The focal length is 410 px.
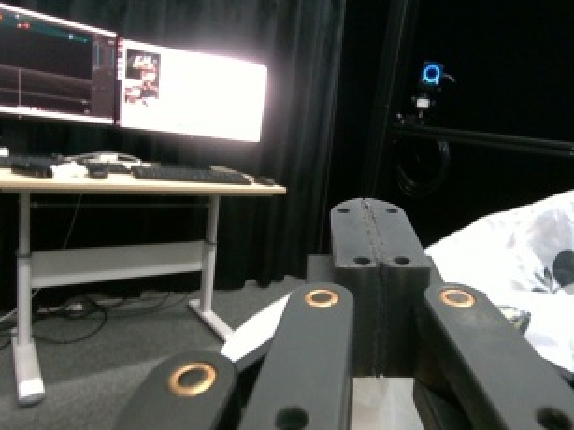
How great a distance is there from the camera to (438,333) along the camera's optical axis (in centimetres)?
6.6

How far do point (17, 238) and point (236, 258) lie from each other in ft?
3.48

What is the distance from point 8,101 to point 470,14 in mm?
1599

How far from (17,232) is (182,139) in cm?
76.5

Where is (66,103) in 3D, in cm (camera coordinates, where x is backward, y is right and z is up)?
(-156.5, -80.8, 41.1)

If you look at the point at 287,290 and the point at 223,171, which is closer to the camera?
the point at 223,171

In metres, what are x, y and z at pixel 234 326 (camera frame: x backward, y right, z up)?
(-1.985, -0.247, -0.535)

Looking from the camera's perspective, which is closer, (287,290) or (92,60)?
(92,60)

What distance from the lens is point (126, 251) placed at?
1808 millimetres

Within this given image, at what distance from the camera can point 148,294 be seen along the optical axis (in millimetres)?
2199

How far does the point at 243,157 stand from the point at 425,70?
1.07m

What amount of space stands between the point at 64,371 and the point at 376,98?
151.8cm

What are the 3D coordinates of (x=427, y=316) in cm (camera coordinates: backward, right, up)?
(-7.2, 2.6, -1.9)

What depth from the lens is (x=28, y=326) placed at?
5.342ft

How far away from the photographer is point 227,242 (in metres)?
2.29

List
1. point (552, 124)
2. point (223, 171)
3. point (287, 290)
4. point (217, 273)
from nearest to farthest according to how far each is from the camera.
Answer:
1. point (552, 124)
2. point (223, 171)
3. point (217, 273)
4. point (287, 290)

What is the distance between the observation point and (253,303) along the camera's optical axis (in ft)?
7.37

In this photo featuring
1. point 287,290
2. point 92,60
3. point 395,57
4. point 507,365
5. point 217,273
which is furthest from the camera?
point 287,290

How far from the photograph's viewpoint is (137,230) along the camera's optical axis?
6.333ft

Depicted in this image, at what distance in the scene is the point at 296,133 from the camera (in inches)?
94.97

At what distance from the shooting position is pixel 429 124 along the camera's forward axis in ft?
4.67

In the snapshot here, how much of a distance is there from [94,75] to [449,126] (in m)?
1.32

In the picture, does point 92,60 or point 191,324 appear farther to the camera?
point 191,324
